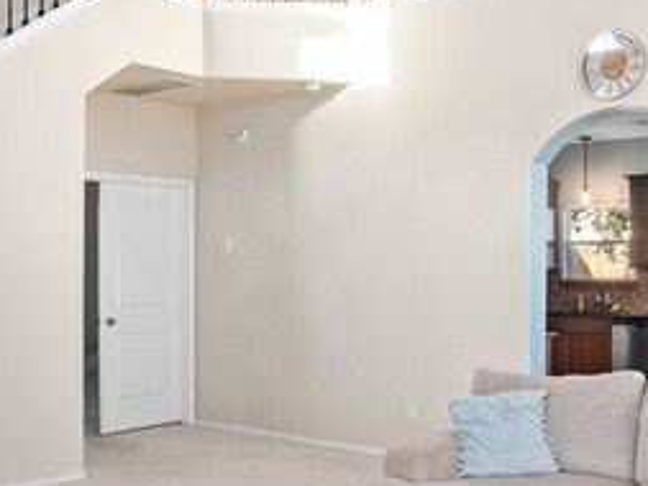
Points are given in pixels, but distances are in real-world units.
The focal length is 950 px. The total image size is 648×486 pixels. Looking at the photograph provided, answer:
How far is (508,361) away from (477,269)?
617 mm

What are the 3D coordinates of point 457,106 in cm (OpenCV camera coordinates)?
(87, -89, 609)

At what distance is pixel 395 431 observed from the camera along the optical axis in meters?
6.39

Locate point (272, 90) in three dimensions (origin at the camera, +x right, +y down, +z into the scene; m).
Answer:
(-0.36, -1.13, 7.08)

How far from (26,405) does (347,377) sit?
6.95 feet

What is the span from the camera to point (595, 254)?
9993mm

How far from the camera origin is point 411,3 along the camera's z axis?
640 cm

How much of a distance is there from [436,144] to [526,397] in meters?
2.63

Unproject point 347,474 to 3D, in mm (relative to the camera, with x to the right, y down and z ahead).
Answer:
(154, 1442, 5900)

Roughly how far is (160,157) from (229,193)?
624 millimetres

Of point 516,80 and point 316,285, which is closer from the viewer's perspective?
point 516,80

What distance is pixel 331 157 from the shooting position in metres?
6.85

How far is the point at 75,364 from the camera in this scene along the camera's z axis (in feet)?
19.5

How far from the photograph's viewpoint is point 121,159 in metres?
7.49

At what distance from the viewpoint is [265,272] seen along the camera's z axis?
24.0 ft

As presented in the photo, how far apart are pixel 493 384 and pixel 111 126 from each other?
4.33m

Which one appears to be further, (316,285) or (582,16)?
(316,285)

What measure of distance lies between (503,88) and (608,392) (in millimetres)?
2585

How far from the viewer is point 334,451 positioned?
664cm

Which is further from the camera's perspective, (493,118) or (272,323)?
(272,323)

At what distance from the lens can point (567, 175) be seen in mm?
10274
